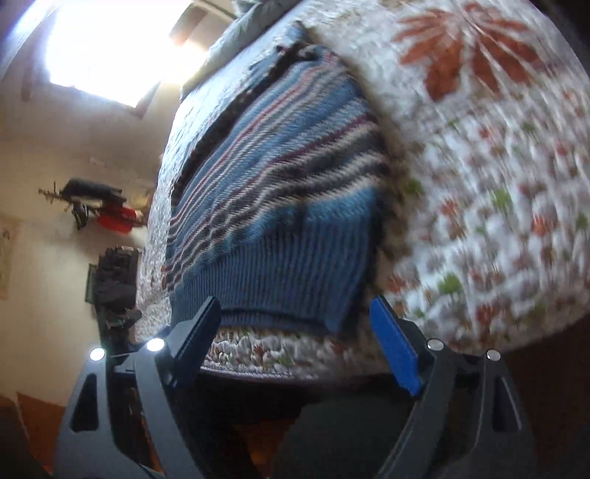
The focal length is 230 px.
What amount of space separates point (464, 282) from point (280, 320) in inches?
5.70

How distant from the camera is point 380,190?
0.449ft

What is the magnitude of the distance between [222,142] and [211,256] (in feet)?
0.731

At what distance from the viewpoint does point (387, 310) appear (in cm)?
9.5

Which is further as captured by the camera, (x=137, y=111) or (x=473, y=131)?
(x=137, y=111)

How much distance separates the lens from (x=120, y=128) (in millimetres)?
1738

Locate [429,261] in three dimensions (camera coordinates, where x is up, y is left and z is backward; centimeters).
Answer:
(-1.2, -7.9, -11.8)

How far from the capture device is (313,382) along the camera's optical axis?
167 millimetres

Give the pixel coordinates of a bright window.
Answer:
[103,48]

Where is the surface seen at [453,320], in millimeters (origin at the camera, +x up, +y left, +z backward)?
(-44, -88, -99)

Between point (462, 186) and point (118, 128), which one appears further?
point (118, 128)

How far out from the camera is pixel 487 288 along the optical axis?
0.288 ft

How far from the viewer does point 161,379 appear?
5.3 centimetres

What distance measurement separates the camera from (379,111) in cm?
15.6

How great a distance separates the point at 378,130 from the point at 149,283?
28.38 inches

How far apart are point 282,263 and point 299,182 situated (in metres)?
0.074

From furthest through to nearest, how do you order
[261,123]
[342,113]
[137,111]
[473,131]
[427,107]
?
[137,111], [261,123], [342,113], [427,107], [473,131]

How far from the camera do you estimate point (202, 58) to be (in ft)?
3.018
